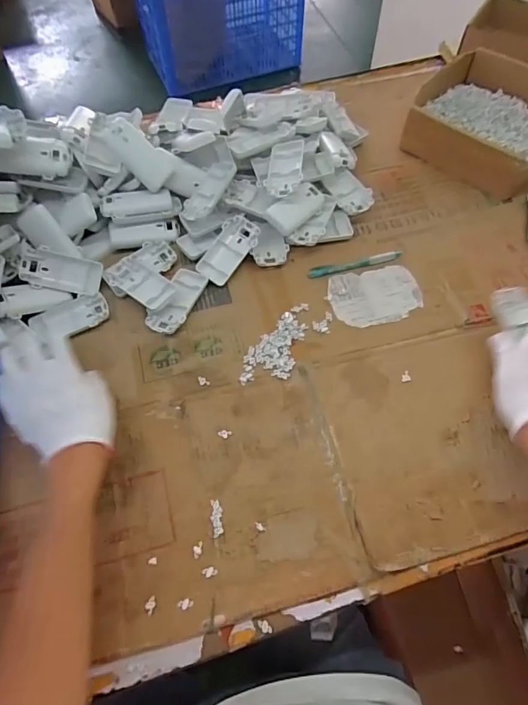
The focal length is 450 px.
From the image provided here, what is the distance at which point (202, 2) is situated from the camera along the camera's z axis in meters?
1.584

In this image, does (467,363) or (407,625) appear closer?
(467,363)

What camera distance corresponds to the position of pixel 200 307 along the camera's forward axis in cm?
56.7

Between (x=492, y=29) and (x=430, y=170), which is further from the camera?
(x=492, y=29)

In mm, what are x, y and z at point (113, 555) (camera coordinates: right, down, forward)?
(-150, 202, 444)

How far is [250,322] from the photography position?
55.9 cm

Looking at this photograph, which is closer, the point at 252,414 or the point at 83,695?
the point at 83,695

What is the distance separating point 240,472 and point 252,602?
122 millimetres

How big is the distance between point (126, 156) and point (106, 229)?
0.327 ft

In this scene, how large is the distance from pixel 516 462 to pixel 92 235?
0.593 metres

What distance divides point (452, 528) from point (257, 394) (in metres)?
0.244

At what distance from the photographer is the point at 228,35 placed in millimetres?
1707

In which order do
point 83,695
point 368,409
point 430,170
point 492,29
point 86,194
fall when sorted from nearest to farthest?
point 83,695
point 368,409
point 86,194
point 430,170
point 492,29

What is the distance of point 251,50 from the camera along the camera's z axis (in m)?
1.771

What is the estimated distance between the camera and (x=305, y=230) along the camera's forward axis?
607 millimetres

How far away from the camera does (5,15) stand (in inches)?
78.59

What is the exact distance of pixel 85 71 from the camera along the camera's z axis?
182.5cm

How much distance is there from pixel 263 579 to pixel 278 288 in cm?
33.8

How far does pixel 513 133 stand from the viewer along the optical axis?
2.196ft

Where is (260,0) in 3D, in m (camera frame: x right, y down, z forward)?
(-0.012, -1.319, 1.675)

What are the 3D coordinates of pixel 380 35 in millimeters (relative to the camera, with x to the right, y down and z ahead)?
(335, -911, 1282)

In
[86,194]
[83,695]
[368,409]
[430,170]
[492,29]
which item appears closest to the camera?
[83,695]

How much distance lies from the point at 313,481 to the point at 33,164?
1.652 ft
